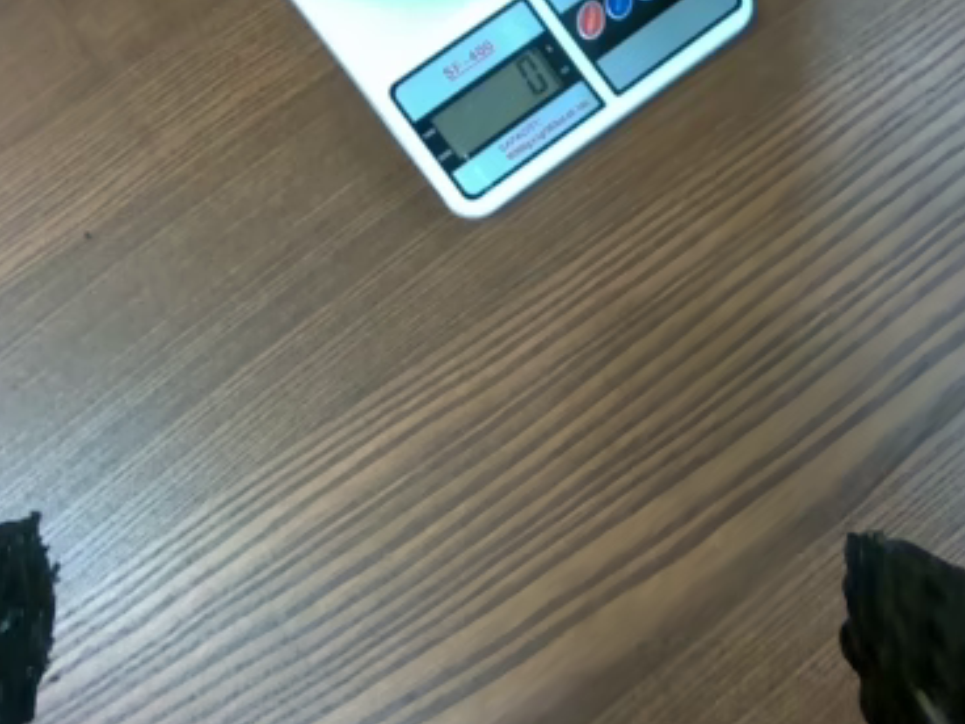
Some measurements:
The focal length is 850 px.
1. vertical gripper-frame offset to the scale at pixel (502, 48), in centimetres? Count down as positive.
-0.4
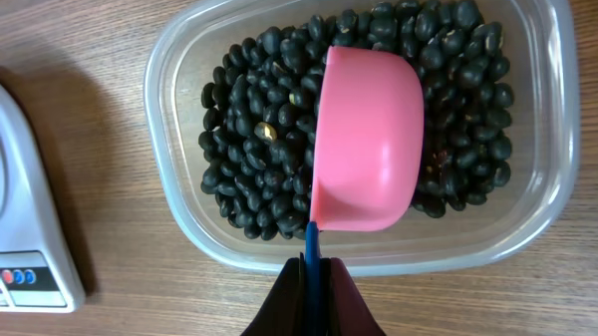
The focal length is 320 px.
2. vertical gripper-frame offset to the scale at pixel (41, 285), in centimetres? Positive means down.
+13.7
